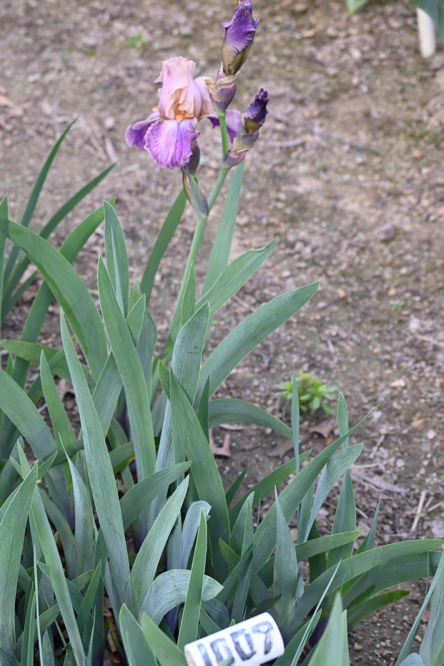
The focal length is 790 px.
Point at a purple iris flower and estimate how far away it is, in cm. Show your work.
Location: (173, 116)
Edge pixels: (157, 165), (191, 60)
Span in pixels = sqrt((191 - 157)**2 + (165 - 60)**2) = 110 px
Physical span ~ 12.7 cm
Distance from the camera = focal length * physical span / span in pixels = 790 * 12.7 / 110 = 91.2 cm
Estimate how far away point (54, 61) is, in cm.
178.8
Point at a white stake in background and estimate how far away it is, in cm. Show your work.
Location: (426, 34)
Edge pixels: (422, 9), (429, 56)
Span in pixels = sqrt((429 - 422)**2 + (56 - 9)**2) = 48 px
Physical span ~ 10.5 cm
Distance from the camera = focal length * physical span / span in pixels = 790 * 10.5 / 48 = 172.8 cm
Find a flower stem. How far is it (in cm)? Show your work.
Location: (188, 264)
Edge pixels: (164, 360), (224, 118)
Span in pixels = sqrt((224 - 164)**2 + (360 - 118)**2) = 249 px
Physical span ~ 30.2 cm
Distance from the camera = focal length * physical span / span in pixels = 790 * 30.2 / 249 = 95.8 cm
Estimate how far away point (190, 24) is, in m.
1.88
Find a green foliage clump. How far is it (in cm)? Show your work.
Location: (309, 392)
Edge pixels: (278, 384), (333, 399)
Span in pixels = sqrt((333 - 278)**2 + (399 - 384)**2) = 57 px
Physical span ~ 9.0 cm
Distance from the camera = focal length * physical span / span in pixels = 790 * 9.0 / 57 = 124.7 cm
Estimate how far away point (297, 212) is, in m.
1.55
